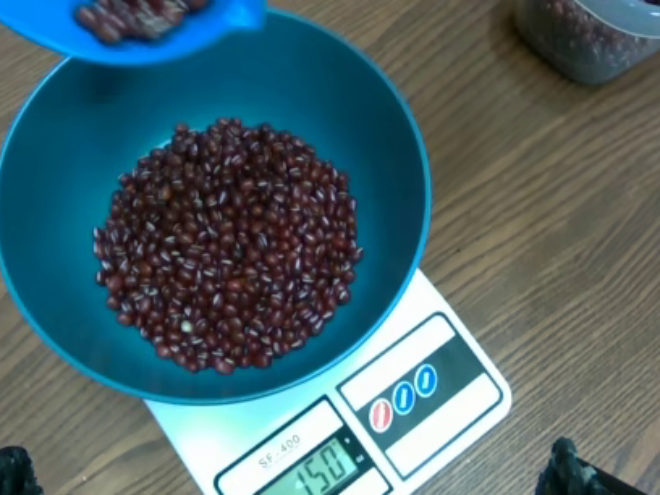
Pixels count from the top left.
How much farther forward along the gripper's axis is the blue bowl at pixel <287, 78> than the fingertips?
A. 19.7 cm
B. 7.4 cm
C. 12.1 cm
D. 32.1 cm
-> A. 19.7 cm
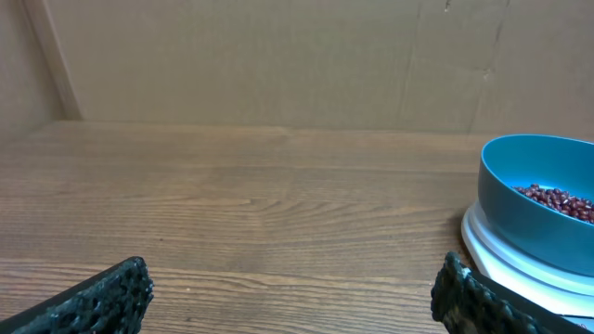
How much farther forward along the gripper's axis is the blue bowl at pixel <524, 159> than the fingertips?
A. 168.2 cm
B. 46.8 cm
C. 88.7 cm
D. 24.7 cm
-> D. 24.7 cm
